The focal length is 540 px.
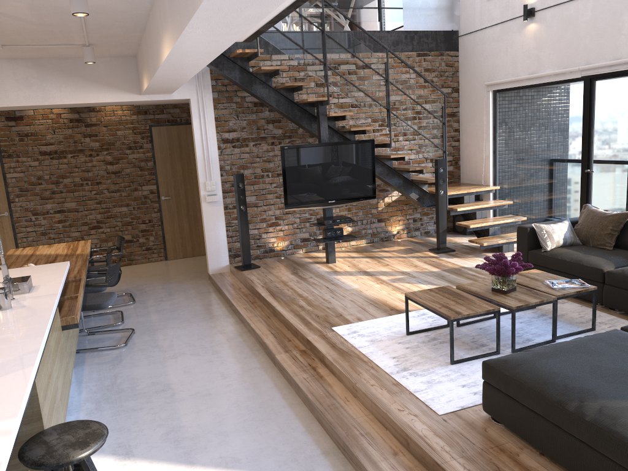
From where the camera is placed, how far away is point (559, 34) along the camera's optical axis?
620 centimetres

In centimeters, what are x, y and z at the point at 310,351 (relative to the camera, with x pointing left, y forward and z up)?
(3, 441, -87)

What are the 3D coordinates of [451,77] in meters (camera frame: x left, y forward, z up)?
(-2.02, 7.98, 2.44)

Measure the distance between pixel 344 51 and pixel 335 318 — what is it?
3.26 metres

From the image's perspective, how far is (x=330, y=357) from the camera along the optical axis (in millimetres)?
4032

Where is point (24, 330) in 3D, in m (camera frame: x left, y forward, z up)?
(1.55, 2.92, -0.47)

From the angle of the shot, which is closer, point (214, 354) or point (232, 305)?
point (214, 354)

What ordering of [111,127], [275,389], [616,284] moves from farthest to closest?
[111,127] → [616,284] → [275,389]

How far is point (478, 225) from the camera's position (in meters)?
6.85

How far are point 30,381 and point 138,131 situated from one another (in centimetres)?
654

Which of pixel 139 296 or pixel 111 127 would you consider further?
pixel 111 127

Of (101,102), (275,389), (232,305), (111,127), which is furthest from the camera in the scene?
(111,127)

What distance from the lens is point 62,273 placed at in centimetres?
422

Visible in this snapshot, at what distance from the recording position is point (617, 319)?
14.3 feet

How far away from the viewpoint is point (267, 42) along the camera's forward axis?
22.8ft

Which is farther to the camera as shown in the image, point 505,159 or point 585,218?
point 505,159

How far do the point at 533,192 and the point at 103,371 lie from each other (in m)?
5.49

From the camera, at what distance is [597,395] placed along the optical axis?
98.0 inches

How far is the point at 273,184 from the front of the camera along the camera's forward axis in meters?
7.30

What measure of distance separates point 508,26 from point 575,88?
4.50ft

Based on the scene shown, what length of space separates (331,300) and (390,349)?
1.39m

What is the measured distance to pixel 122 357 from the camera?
4.83 metres

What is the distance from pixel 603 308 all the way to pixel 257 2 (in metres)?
3.89
